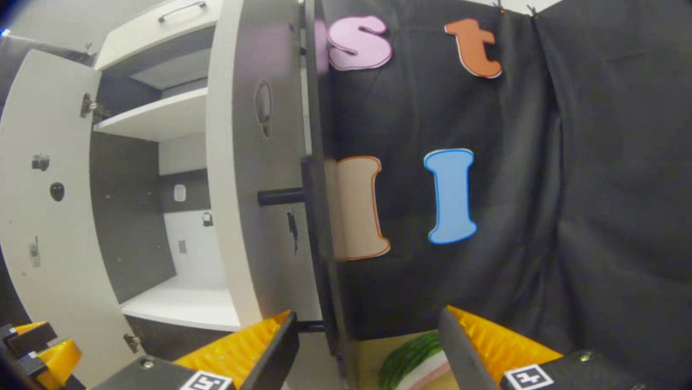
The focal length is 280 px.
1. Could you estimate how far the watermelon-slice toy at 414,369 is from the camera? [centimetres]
46.3 cm
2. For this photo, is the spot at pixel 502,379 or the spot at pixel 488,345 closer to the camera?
the spot at pixel 502,379
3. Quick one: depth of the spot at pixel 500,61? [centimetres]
63.4 cm
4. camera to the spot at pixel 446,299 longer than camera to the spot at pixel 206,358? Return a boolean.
true
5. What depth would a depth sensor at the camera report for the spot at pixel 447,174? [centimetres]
67.5 cm
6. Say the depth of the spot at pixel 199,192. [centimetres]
61.4 cm
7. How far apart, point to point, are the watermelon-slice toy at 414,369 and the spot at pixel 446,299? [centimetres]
29.0 cm
